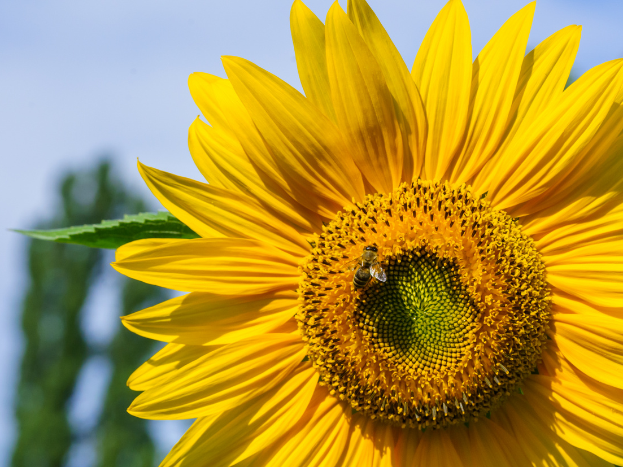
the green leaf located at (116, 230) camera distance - 38.4 cm
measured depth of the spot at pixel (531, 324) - 38.1 cm
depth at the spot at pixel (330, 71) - 36.9 cm
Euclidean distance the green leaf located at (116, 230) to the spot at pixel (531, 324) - 13.5 cm
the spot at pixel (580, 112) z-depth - 36.0 cm
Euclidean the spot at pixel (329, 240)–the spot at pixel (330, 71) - 5.5 cm
